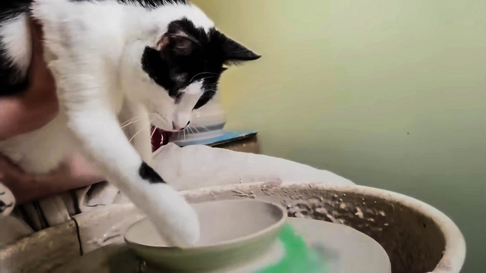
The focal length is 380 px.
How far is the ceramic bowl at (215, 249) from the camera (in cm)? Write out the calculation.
Opposite edges: (124, 239), (285, 221)
Actual size ≈ 21.7 cm
Size in the image = √((285 − 124)² + (239 − 221)²) = 162 px
Depth = focal length × actual size ÷ size in the image = 380 × 21.7 ÷ 162 = 50.9 cm
